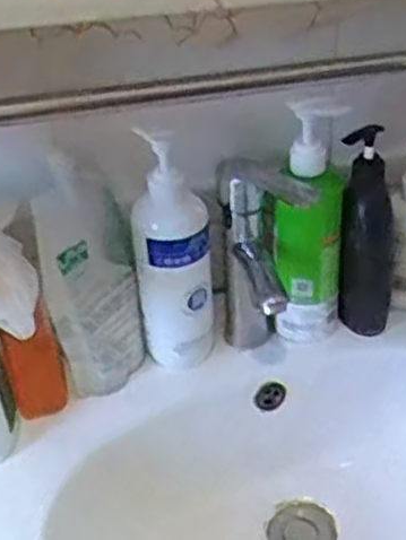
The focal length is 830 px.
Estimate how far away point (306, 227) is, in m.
0.731
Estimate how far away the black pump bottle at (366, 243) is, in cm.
79.0
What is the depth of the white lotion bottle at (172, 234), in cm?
73.9
